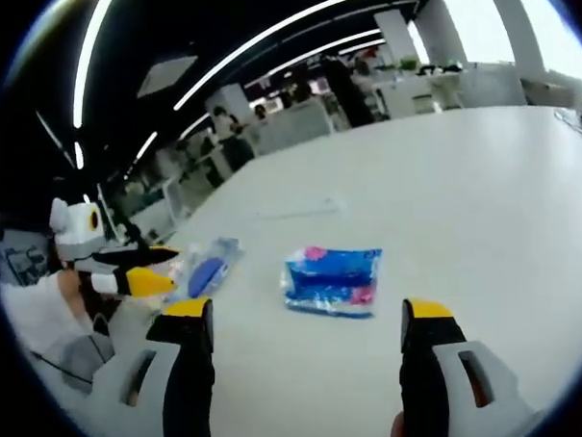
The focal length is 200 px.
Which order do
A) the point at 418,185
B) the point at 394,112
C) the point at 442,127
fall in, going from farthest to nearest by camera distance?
1. the point at 394,112
2. the point at 442,127
3. the point at 418,185

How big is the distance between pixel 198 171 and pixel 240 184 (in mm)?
4343

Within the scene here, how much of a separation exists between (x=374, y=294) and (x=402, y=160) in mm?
370

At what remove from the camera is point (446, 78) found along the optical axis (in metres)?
1.822

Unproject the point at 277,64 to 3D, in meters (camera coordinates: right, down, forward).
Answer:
(-0.388, -3.730, 3.910)

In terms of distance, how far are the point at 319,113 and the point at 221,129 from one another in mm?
3199

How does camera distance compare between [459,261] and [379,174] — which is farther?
[379,174]

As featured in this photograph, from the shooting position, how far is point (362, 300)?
0.225 meters

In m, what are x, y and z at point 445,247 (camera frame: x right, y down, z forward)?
(0.212, 0.043, 0.220)

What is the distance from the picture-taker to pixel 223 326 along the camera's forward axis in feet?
0.963

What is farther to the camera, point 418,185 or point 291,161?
point 291,161

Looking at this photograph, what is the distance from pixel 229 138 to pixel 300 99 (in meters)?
1.666

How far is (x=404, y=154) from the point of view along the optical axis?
1.510 ft

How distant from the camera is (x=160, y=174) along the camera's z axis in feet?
13.746

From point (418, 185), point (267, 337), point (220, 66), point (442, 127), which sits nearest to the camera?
point (267, 337)

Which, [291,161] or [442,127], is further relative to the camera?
[291,161]

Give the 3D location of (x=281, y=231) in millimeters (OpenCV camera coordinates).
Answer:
(-21, 28, 442)

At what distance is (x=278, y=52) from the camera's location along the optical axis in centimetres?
374.3

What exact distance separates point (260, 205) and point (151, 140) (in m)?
5.022

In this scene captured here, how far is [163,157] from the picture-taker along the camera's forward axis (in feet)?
13.559

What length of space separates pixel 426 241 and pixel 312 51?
5.488 metres

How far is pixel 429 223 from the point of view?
26.6 cm

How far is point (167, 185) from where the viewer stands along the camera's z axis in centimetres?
137.5
